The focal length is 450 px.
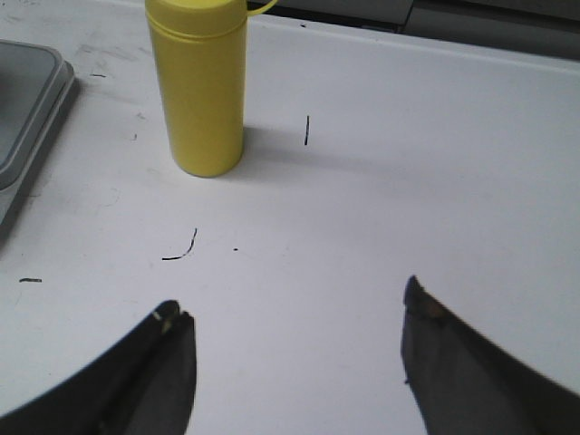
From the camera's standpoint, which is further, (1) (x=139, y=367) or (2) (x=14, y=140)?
(2) (x=14, y=140)

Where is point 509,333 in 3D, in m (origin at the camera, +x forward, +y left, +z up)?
(0.344, -0.170, -0.097)

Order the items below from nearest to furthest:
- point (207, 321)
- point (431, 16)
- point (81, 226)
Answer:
1. point (207, 321)
2. point (81, 226)
3. point (431, 16)

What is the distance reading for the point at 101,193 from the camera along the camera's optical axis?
14.52 inches

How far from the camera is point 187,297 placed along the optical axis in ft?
1.09

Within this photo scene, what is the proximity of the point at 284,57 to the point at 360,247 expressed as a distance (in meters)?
0.23

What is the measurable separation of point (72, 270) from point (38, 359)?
0.06 metres

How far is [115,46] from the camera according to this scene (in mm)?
461

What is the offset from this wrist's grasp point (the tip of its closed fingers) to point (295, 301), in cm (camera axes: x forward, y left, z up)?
(22.3, -0.3, -4.0)

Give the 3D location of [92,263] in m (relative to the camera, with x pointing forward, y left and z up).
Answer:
(0.337, 0.146, -0.042)

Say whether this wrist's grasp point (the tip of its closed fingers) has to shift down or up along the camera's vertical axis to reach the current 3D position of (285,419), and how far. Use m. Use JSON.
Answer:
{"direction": "down", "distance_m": 0.107}

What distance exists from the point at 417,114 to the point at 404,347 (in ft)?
1.26

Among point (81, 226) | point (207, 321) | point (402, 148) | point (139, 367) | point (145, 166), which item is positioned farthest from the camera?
point (402, 148)

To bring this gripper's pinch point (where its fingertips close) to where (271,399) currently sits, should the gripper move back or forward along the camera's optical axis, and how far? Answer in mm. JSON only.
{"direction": "forward", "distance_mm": 184}

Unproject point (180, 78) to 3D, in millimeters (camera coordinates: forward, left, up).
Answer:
(294, 70, 84)

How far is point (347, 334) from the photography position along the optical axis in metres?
0.33

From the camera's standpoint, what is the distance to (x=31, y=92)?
368 mm

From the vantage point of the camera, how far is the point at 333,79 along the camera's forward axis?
47.5cm

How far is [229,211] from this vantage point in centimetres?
37.4

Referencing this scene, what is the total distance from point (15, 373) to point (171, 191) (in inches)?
6.61

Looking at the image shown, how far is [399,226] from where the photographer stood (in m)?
0.39

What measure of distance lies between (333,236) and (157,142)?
0.588ft

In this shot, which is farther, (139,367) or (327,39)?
(327,39)

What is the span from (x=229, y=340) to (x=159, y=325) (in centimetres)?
23.4

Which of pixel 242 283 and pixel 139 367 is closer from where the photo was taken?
pixel 139 367

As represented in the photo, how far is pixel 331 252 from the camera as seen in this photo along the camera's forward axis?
1.199ft

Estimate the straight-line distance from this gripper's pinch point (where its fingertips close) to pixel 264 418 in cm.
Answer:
20.8
